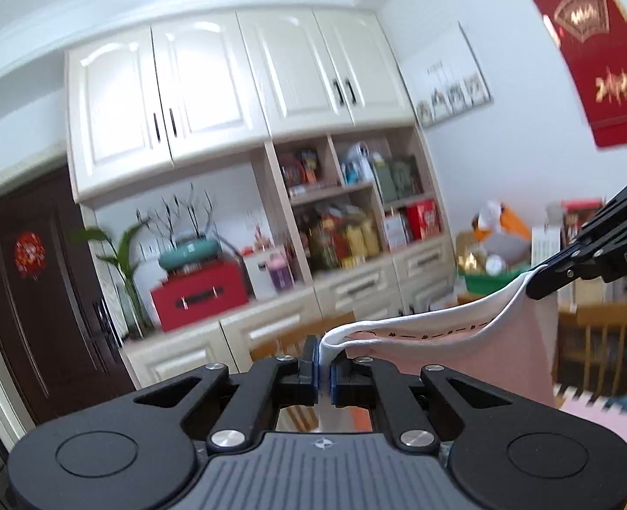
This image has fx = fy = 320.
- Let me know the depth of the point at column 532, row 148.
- I'd say 106cm.
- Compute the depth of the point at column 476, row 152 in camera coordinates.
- The depth is 133cm.
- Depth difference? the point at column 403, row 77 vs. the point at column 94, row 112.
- 51cm more distance.
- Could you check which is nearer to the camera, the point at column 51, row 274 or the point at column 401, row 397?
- The point at column 401, row 397 is the nearer one.
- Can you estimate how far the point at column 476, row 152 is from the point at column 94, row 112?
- That's roughly 172cm.
